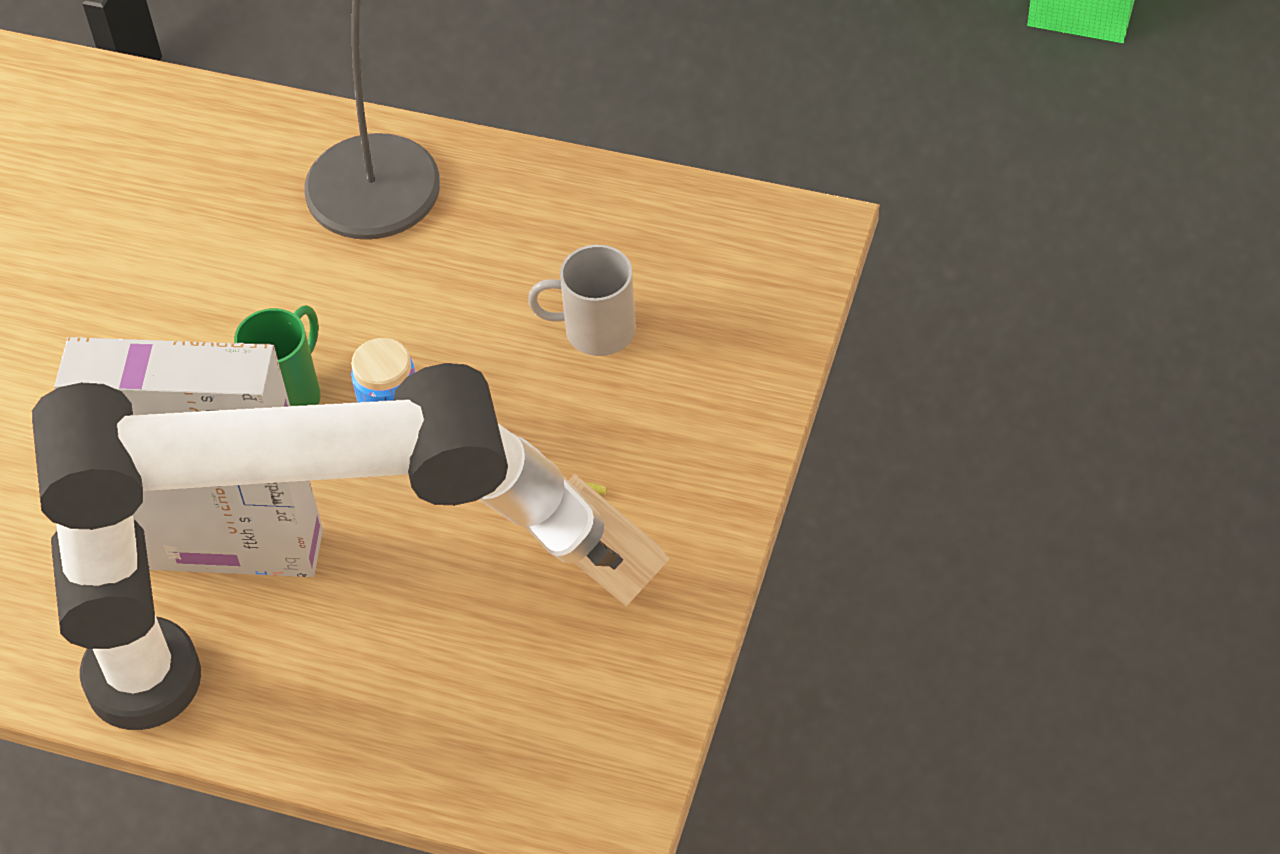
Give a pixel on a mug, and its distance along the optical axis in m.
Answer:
(593, 300), 2.496 m

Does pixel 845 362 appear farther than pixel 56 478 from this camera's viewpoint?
Yes

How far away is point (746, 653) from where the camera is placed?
130.69 inches

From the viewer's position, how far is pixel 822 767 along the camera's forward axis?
321.1 centimetres

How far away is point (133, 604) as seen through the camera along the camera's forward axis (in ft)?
7.106

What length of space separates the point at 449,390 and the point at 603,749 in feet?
1.359

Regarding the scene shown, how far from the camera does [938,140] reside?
3866mm

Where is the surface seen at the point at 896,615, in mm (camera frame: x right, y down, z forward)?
(360, 264, 3346)

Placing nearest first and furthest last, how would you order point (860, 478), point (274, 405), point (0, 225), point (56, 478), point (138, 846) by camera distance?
point (56, 478) < point (274, 405) < point (0, 225) < point (138, 846) < point (860, 478)

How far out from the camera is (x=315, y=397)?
8.316 feet

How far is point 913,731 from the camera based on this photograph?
10.623 feet

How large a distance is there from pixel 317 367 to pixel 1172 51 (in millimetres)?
1935

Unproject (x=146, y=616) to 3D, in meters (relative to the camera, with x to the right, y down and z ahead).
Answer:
(-0.452, 0.174, 2.186)

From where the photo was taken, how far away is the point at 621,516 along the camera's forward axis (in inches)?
92.12

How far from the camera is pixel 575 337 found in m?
2.563

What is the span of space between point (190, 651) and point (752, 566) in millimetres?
564

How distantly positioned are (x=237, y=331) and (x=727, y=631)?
0.597 meters

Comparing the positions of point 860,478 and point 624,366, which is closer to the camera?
point 624,366
